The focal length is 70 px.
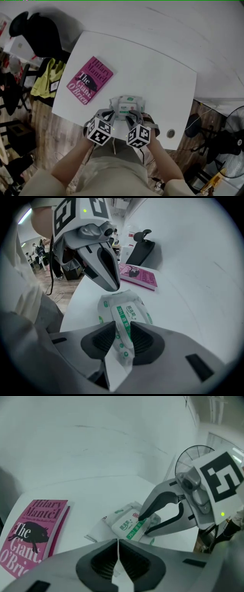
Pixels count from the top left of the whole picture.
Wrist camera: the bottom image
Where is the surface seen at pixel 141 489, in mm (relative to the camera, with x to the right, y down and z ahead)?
(119, -27, 430)

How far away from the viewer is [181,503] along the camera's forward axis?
0.11 m

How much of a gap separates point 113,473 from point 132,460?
19.7 centimetres

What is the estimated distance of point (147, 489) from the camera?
44.5cm

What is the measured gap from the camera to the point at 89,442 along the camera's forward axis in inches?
13.66

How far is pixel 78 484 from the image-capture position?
357 mm

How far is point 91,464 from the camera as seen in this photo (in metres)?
0.42

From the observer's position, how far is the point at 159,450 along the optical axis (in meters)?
0.69

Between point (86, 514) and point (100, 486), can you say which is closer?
point (86, 514)

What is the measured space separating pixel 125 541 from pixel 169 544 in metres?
0.16

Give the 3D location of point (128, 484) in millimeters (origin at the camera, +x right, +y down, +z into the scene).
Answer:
(45, -65, 468)

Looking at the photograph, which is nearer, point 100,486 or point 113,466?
point 100,486

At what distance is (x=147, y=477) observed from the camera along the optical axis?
0.82 meters

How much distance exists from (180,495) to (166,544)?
142mm

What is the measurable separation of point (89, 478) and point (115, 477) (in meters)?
0.19

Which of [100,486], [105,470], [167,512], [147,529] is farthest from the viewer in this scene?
[105,470]

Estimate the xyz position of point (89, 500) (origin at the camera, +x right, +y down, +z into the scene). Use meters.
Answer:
(-0.125, 0.023, 0.267)

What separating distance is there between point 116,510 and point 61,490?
0.950 feet

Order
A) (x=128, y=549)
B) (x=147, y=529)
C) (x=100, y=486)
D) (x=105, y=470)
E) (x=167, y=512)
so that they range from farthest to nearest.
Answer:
1. (x=105, y=470)
2. (x=100, y=486)
3. (x=167, y=512)
4. (x=147, y=529)
5. (x=128, y=549)

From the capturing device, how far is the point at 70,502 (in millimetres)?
237

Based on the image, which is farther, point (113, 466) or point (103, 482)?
point (113, 466)

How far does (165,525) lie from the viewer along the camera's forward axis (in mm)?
119

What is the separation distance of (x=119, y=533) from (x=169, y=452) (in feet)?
3.61
